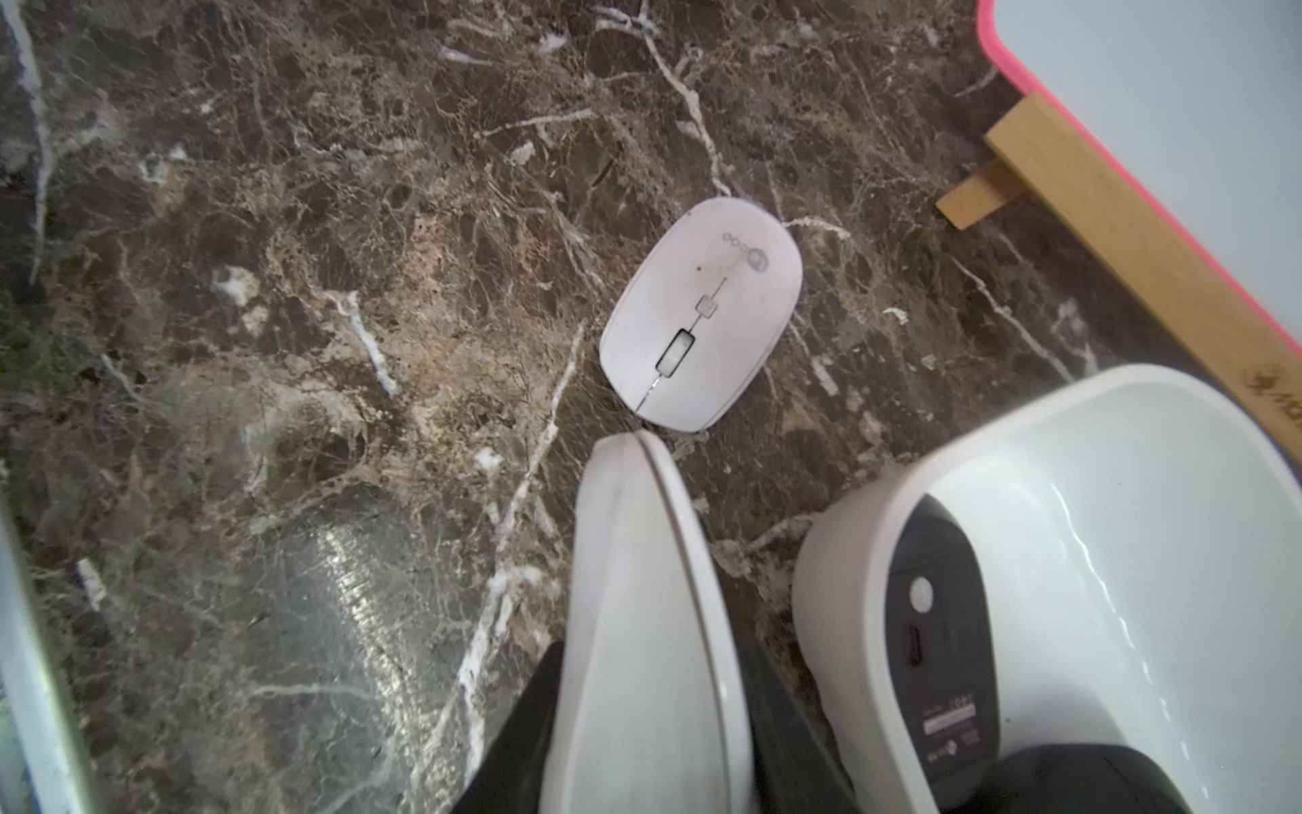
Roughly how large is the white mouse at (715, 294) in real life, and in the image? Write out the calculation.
True size ≈ 9.2 cm
Edges: (636, 413), (769, 214)
Size in the image = √((769 - 636)² + (413 - 214)²) = 239 px
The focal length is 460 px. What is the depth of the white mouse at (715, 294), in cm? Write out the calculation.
Depth = focal length · true size / size in the image = 460 · 9.2 / 239 = 17.7 cm
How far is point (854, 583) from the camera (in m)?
0.12
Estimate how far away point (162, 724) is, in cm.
13.6
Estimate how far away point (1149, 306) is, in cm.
18.6
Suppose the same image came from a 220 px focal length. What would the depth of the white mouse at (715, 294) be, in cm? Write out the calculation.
Depth = focal length · true size / size in the image = 220 · 9.2 / 239 = 8.5 cm
